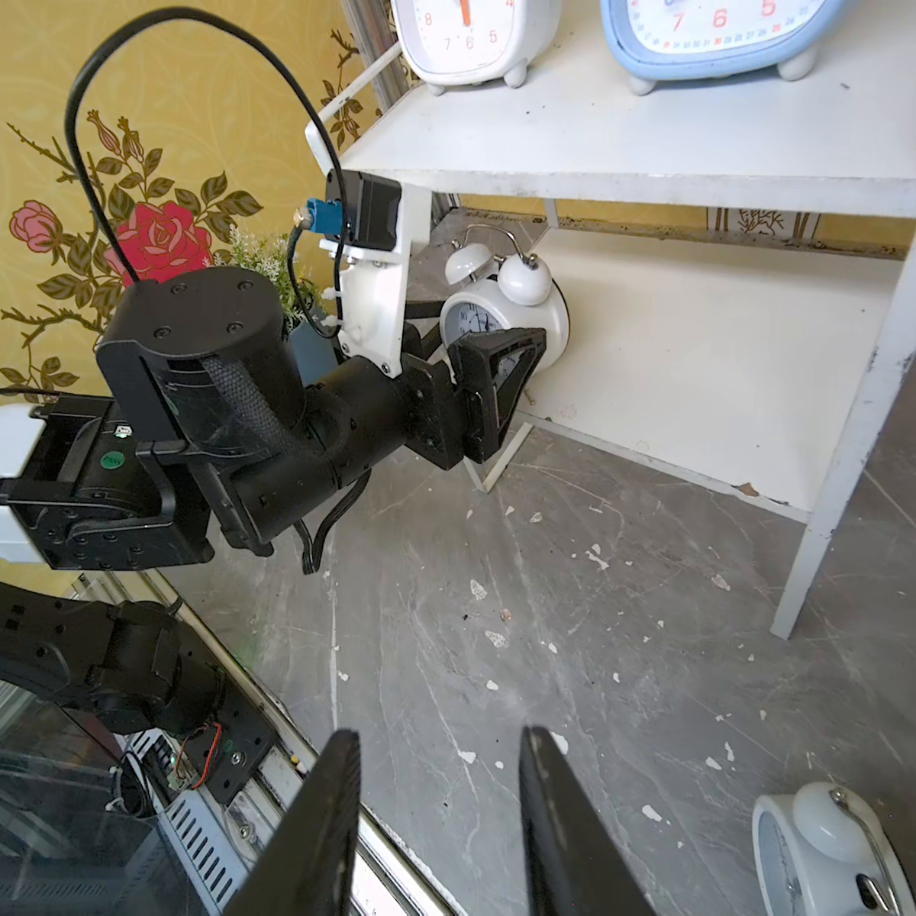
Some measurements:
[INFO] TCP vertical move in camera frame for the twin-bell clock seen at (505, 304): Up
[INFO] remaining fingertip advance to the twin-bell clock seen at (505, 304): 27.9 centimeters
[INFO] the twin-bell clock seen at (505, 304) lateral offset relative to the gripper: Right by 4.8 centimeters
